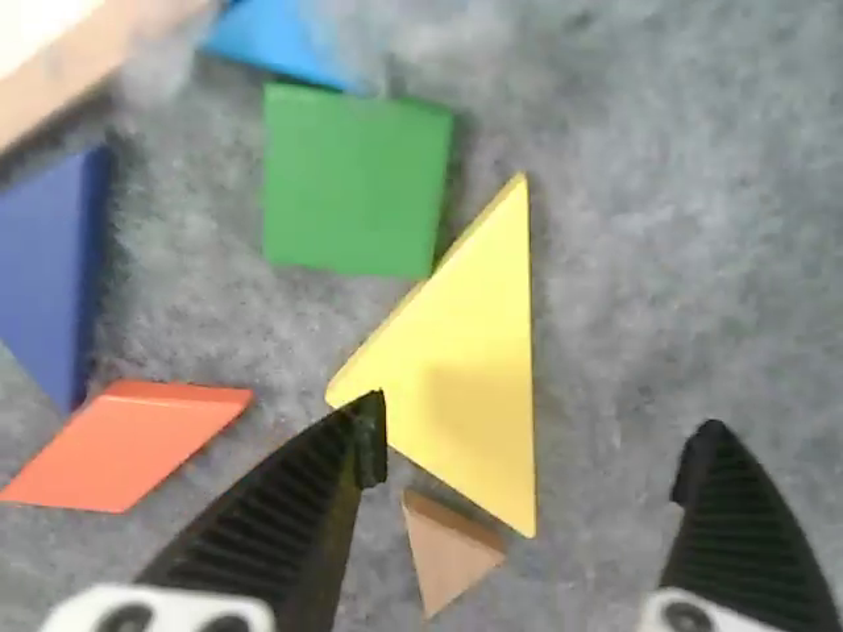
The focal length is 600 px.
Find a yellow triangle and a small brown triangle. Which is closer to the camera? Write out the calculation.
Yellow triangle: at (468, 362), depth ≈ 14.0 cm
Small brown triangle: at (448, 552), depth ≈ 17.1 cm
Compare the depths: 14.0 < 17.1
Closer: yellow triangle
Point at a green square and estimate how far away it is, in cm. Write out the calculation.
Pixel: (352, 178)
Opposite edges: (264, 172), (444, 195)
Size in the image = √((444 - 264)² + (195 - 172)²) = 181 px
Real size ≈ 3.7 cm
Depth = focal length · real size / size in the image = 600 · 3.7 / 181 = 12.3 cm
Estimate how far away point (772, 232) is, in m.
0.13
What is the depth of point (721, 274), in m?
0.14
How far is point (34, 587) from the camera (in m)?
0.18
